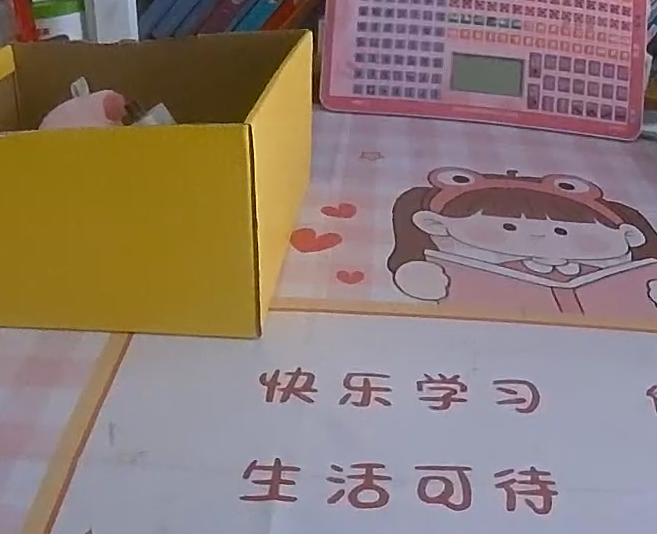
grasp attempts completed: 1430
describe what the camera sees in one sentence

An open yellow box with a pink item inside sits on a cartoon-printed mat with Chinese text, with a pink panel of small pictures and a grey screen propped up behind it.

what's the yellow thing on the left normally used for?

Holding or storing things

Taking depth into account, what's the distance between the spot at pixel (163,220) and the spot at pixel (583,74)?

approx. 492 mm

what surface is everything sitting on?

A tabletop with a printed cartoon mat

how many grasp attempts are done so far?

1430 grasp attempts have been completed.

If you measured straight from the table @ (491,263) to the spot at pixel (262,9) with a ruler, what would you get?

approx. 458 mm

